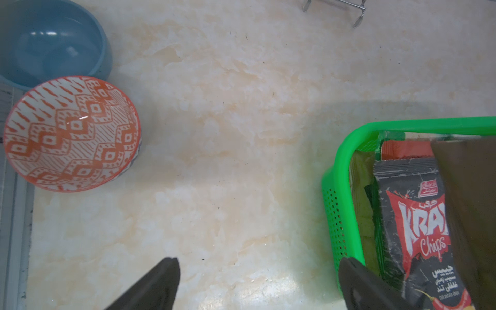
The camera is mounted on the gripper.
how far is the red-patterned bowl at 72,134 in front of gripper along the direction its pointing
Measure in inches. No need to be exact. 5 in
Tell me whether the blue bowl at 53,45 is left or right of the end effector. left
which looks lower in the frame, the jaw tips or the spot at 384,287 the spot at 384,287
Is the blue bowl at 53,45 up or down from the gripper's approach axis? up
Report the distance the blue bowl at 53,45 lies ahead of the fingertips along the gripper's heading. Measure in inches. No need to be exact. 8 in
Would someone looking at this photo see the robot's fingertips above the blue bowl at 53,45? no
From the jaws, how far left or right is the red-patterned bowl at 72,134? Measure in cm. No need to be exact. left 21 cm
